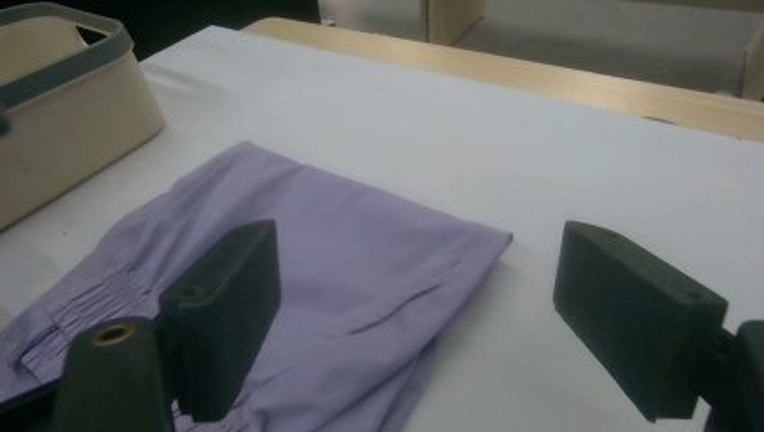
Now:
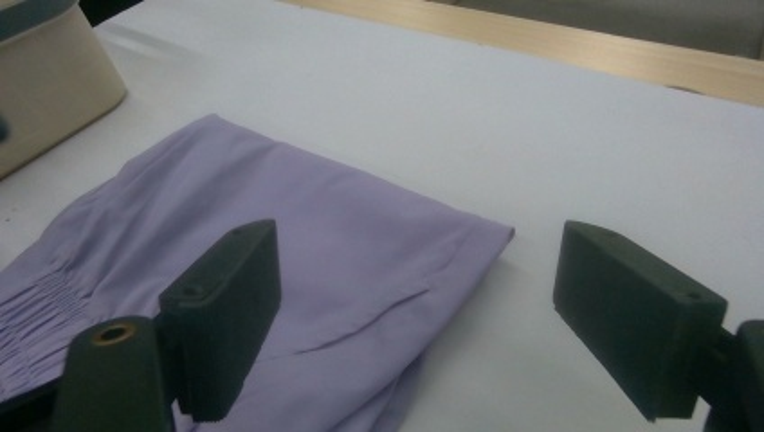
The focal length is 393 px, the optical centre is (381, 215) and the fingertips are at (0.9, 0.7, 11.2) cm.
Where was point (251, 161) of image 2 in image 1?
[282, 180]
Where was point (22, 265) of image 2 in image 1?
[85, 268]
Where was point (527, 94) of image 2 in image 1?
[521, 124]
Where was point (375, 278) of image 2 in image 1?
[392, 277]
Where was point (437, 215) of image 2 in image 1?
[444, 224]
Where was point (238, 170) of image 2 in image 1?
[271, 188]
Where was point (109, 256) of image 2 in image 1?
[163, 260]
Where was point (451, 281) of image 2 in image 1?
[459, 277]
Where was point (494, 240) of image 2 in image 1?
[495, 244]
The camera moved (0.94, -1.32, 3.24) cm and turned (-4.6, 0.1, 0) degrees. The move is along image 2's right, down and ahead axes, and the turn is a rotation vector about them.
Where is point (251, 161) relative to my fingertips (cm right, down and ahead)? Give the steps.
Same point in image 1: (282, 180)
Lens distortion: small
Corrected for the turn = (282, 180) rotated by (4.6, -0.1, 0) degrees = (280, 148)
Parallax in x = 280 - 251 = 29 px
Pixels from centre = 280 - 381 = -101 px
Depth = (focal length * move right - pixels from centre * move ahead) / parallax = (393 * 0.94 - (-101) * 3.24) / 29 = (369.42 - (-327.24)) / 29 = 696.66 / 29 = 24.0 cm
Right of the camera = (x - centre x) * depth / focal length = (251 - 381) * 24.0 / 393 = -7.9 cm
Down from the camera = (y - centre y) * depth / focal length = (161 - 215) * 24.0 / 393 = -3.3 cm
From the fingertips = (right, down, depth) - fingertips = (-7.9, -3.3, 24.0) - (0.9, 0.7, 11.2) = (-8.8, -4.0, 12.8) cm
Between the fingers? no
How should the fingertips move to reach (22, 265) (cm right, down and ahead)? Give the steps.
Same point in image 1: (85, 268)
Lens distortion: small
Corrected for the turn = (85, 268) rotated by (4.6, -0.1, 0) degrees = (86, 236)
Parallax in x = 86 - 22 = 64 px
Pixels from centre = 86 - 381 = -295 px
Depth = (focal length * move right - pixels from centre * move ahead) / parallax = (393 * 0.94 - (-295) * 3.24) / 64 = (369.42 - (-955.8)) / 64 = 1325.22 / 64 = 20.7 cm
Right of the camera ~ -19.1 cm
Down from the camera ~ 2.6 cm
From the fingertips = (right, down, depth) - fingertips = (-19.1, 2.6, 20.7) - (0.9, 0.7, 11.2) = (-20.0, 1.9, 9.5) cm
Between the fingers? no
